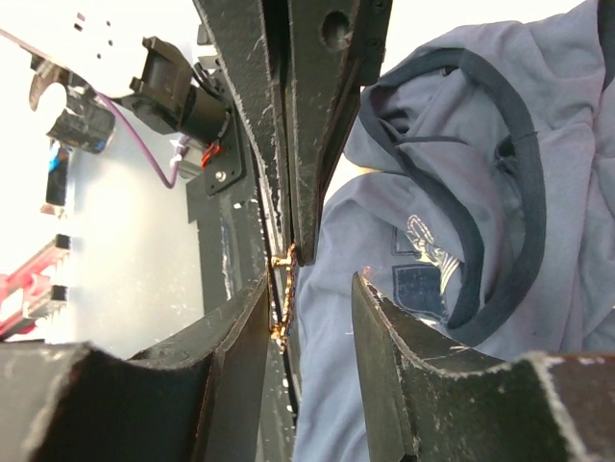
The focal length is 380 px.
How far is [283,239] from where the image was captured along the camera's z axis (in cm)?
13.4

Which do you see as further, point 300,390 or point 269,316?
point 300,390

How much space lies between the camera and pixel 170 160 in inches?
23.33

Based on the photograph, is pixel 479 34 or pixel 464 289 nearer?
pixel 464 289

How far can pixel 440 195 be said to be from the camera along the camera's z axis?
0.29 metres

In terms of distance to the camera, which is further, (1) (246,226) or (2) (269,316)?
(1) (246,226)

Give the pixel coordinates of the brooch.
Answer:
[283,294]

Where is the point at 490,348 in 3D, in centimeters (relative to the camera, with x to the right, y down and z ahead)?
(11.1, 7.1, 23.8)

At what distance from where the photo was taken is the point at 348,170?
38.5cm

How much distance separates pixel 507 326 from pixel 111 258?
619 mm

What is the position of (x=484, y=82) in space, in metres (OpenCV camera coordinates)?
(0.132, -0.120, 0.291)

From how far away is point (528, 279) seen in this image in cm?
23.4

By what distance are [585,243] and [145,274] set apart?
541 millimetres

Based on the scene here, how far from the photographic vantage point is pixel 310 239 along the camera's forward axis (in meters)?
0.13

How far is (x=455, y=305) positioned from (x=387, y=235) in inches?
3.27

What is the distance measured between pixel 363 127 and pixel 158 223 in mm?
383

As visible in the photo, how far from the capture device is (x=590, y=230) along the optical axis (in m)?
0.22

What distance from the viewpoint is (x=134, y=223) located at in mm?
618
